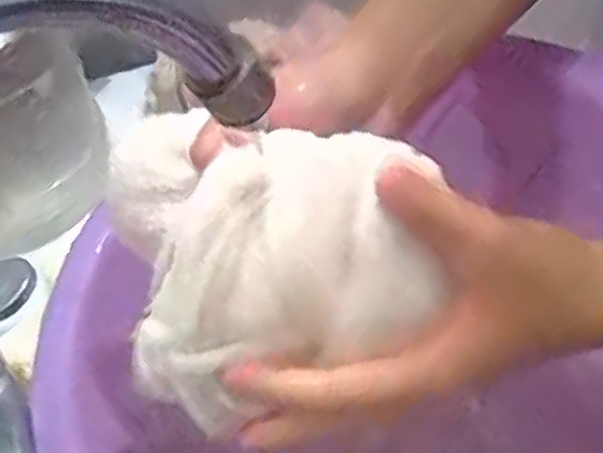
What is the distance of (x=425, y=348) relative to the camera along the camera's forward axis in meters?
0.273

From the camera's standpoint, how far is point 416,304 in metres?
0.264

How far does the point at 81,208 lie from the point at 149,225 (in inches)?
6.54

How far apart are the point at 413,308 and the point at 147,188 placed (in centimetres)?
12.9

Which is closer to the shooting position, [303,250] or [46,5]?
[46,5]

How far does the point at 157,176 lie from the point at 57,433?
149mm

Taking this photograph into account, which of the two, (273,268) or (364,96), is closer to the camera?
(273,268)

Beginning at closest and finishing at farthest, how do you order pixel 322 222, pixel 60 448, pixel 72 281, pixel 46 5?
pixel 46 5 → pixel 322 222 → pixel 60 448 → pixel 72 281

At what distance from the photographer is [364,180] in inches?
10.64

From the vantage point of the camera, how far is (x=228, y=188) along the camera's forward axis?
0.289 meters

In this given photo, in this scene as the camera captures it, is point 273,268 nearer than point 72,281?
Yes

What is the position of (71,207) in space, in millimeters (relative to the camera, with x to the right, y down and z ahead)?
(-144, -12, 478)

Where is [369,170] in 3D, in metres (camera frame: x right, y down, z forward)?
(0.024, -0.020, 0.271)

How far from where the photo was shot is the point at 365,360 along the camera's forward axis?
276 mm

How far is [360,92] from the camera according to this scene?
13.28 inches

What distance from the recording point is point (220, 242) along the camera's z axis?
284mm

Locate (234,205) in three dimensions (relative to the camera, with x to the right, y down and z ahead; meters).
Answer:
(-0.025, -0.008, 0.285)

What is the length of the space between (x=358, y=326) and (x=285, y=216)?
47mm

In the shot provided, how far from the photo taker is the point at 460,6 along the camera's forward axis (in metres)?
0.356

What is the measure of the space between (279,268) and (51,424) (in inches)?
7.02

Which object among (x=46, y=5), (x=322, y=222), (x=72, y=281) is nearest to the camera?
(x=46, y=5)

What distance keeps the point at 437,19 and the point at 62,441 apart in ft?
0.892

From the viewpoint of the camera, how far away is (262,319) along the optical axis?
0.917 ft
